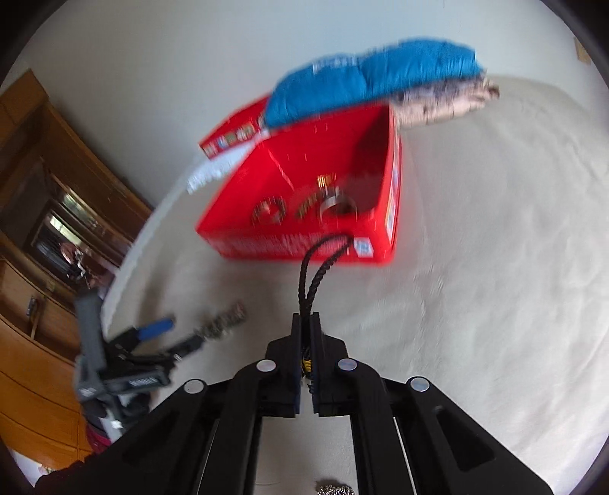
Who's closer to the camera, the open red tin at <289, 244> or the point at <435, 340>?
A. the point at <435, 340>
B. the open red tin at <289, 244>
A
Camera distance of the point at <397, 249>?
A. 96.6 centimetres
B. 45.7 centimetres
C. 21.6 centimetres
C
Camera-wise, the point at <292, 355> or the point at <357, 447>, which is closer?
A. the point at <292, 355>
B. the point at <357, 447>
B
